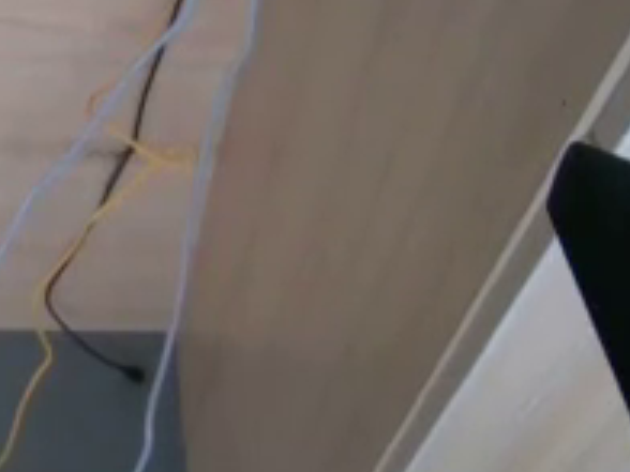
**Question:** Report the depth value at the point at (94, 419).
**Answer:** 1250mm.

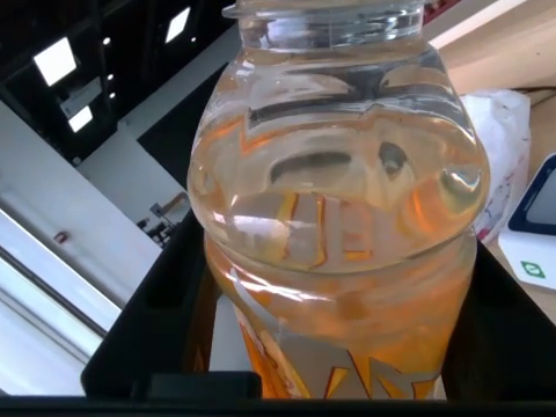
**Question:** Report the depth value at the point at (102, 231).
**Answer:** 3088mm.

